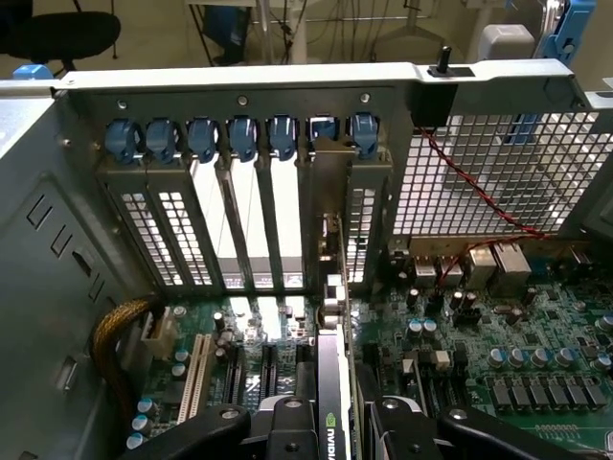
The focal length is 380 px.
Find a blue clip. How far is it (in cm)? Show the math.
Location: (241, 134)
Edges: (242, 116), (242, 161)
Size in pixels = 161 - 116 = 45 px
Physical size: about 2.2 cm
Distance = focal length * physical size / size in pixels = 380 * 2.2 / 45 = 18.6 cm
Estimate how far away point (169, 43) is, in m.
2.801
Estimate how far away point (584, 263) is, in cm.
24.7
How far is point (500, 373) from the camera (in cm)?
22.2
